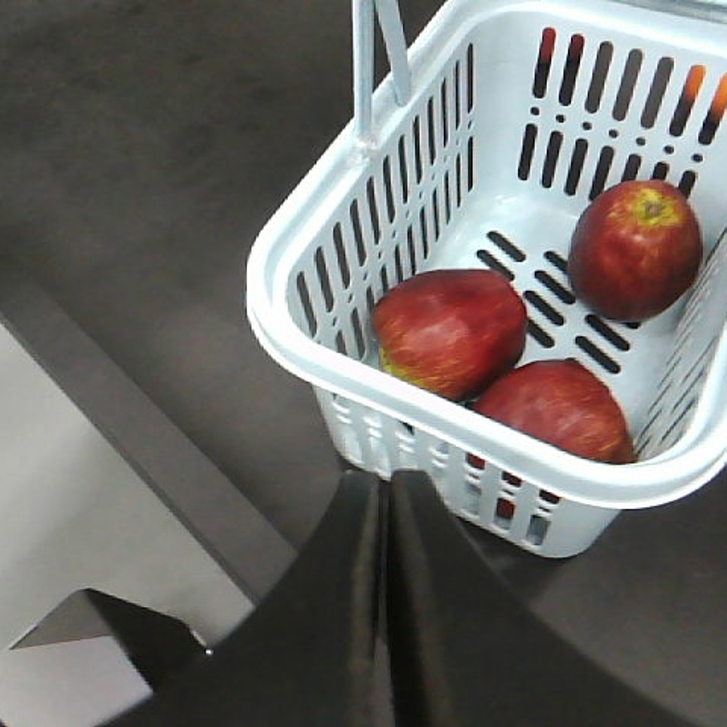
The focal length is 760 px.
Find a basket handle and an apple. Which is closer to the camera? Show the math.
Basket handle: pixel (364, 121), depth ≈ 32.8 cm
Apple: pixel (636, 241), depth ≈ 39.5 cm
Depths: 32.8 < 39.5
Closer to the camera: basket handle
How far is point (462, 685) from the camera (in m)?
0.065
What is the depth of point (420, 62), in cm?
36.5
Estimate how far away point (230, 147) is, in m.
0.574
